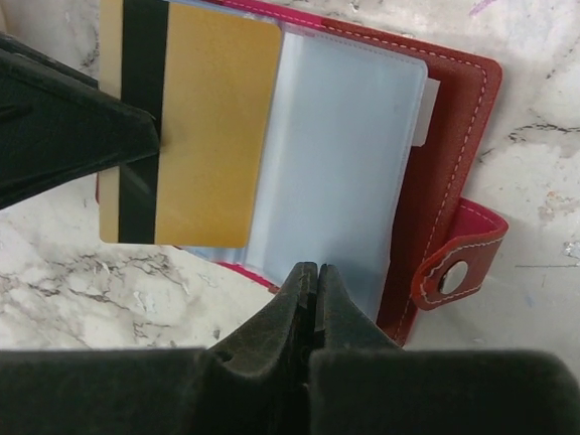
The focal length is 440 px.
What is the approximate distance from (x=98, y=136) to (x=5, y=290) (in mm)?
213

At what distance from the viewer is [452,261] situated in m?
0.125

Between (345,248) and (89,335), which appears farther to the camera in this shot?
(89,335)

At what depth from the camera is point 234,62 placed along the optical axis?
0.474 ft

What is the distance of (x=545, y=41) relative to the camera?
11.2 centimetres

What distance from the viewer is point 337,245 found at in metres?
0.151

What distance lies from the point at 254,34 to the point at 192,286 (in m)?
0.117

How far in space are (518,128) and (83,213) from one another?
20.9 centimetres

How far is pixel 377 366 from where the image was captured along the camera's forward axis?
0.106 ft

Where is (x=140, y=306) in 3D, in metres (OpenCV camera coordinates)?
(-0.076, 0.046, 0.231)

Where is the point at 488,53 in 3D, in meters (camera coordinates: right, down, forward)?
(0.057, -0.047, 0.120)

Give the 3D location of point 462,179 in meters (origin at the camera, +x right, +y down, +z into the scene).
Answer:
(0.054, -0.012, 0.131)

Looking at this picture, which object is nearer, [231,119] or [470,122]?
[470,122]

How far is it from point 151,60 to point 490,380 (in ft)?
0.452

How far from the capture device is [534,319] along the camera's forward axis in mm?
131

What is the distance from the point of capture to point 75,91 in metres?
0.131

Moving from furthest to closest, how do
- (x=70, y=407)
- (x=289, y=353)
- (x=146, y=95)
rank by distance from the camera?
(x=146, y=95) > (x=289, y=353) > (x=70, y=407)

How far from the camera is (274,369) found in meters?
0.064

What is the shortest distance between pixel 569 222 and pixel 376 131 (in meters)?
0.063

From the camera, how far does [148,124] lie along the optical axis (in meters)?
0.145

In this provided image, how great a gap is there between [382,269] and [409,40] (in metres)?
0.073

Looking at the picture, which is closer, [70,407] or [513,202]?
[70,407]

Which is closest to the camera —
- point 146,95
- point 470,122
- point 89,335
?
point 470,122
